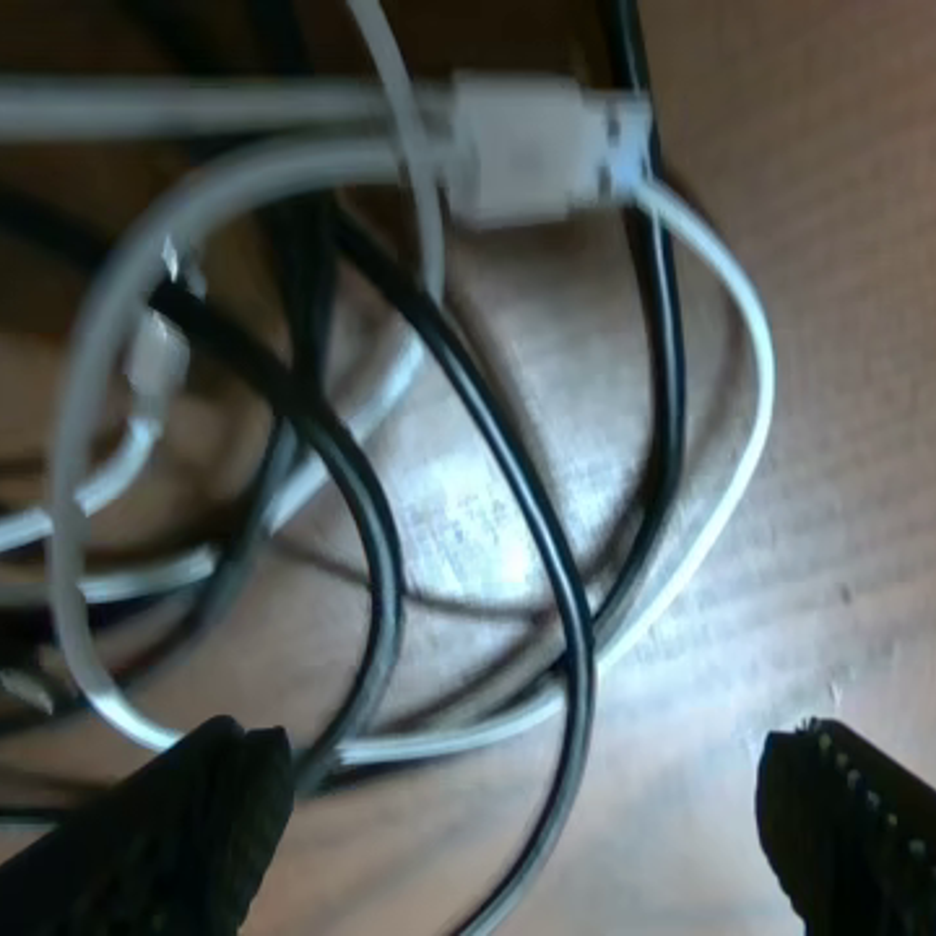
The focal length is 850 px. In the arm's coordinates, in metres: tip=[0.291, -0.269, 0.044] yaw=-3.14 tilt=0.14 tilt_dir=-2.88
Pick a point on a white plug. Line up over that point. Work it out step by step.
White plug: pixel (549, 159)
Going straight down, the gripper lands at: (481, 543)
Offset right in the image ≈ 0.008 m
Offset up in the image ≈ 0.062 m
Image right, in the arm's axes = (cos(yaw), sin(yaw)) = (cos(-3.14), sin(-3.14)) = (-1.000, -0.002)
Image up, in the arm's axes = (-sin(yaw), cos(yaw)) = (0.002, -1.000)
Move = offset right * image right + offset up * image up = 0.008 * (-1.000, -0.002) + 0.062 * (0.002, -1.000) = (-0.008, -0.062) m
New position = tip + move = (0.291, -0.269) + (-0.008, -0.062) = (0.283, -0.331) m
Distance to move = sqrt((-0.008)^2 + (-0.062)^2) = 0.063 m
Lined up already (within 0.02 m)? 0.063 >= 0.02, so no
